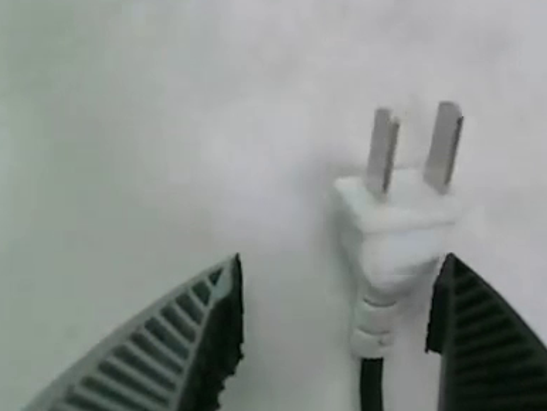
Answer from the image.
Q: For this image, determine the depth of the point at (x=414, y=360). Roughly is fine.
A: 15 cm.
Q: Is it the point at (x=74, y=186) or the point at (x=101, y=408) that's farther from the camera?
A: The point at (x=74, y=186).
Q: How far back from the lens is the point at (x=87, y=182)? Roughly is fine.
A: 16 cm.
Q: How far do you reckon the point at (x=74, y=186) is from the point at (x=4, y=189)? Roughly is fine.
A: 2 cm.
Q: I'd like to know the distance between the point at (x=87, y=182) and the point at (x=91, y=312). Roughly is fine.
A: 4 cm.
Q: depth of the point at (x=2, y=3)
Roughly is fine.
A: 16 cm.
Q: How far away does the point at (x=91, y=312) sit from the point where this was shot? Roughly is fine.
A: 18 cm.
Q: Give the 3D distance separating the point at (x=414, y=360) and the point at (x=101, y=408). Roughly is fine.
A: 8 cm.
